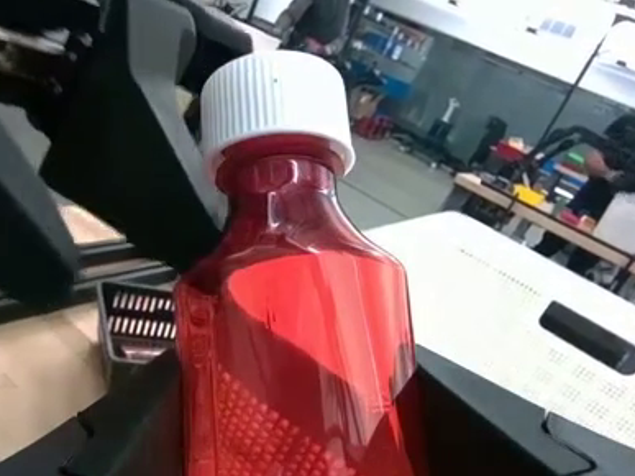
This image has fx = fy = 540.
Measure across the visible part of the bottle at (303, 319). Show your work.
Physical span ≈ 4.0 cm
Edge pixels: (178, 324), (409, 315)
Span in the image = √((409 − 178)² + (324 − 315)²) = 231 px
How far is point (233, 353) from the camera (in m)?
0.086
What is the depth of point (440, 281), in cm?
48.1
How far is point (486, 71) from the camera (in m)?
4.609
